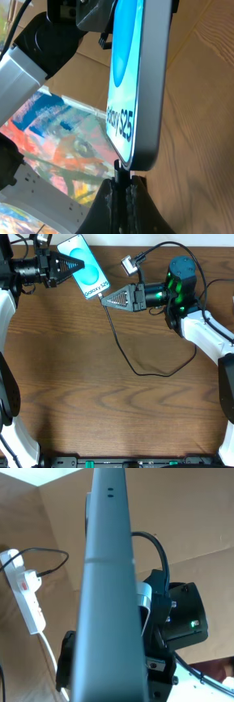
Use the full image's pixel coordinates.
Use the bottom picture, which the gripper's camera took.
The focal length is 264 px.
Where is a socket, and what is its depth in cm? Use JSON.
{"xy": [25, 595], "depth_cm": 61.1}
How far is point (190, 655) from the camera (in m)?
1.035
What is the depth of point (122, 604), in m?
0.076
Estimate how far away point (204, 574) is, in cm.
94.3
